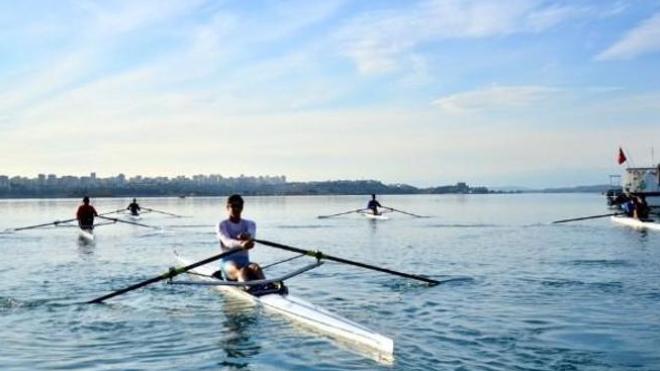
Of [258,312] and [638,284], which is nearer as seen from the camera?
[258,312]

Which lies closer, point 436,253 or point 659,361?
point 659,361

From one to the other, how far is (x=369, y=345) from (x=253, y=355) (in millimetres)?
1769

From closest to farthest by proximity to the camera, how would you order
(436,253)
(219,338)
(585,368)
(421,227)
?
(585,368), (219,338), (436,253), (421,227)

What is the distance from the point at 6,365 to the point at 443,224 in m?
36.6

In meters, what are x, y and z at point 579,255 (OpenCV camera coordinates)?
(8.87, 2.48, 23.59)

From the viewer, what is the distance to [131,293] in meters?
15.6

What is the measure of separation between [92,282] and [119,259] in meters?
6.39

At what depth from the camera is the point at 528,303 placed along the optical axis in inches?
545

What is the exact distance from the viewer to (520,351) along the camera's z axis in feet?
32.2

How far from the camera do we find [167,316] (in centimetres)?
1298

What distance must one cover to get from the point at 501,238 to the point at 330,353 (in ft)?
78.4

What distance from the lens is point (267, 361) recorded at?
9700 millimetres

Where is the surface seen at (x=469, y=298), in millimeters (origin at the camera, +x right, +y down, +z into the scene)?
(3046, 2472, 14530)

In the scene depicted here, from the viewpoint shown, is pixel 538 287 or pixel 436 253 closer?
pixel 538 287

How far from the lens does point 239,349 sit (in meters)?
10.4

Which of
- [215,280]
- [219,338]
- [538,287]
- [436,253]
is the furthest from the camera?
[436,253]

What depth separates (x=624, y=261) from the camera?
21535 mm

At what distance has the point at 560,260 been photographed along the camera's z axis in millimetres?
21994

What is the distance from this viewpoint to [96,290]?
1640 cm

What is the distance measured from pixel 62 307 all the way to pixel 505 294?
962cm

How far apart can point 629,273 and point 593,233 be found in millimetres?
16828

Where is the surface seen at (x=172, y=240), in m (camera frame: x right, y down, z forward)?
(-7.82, 2.71, 33.19)
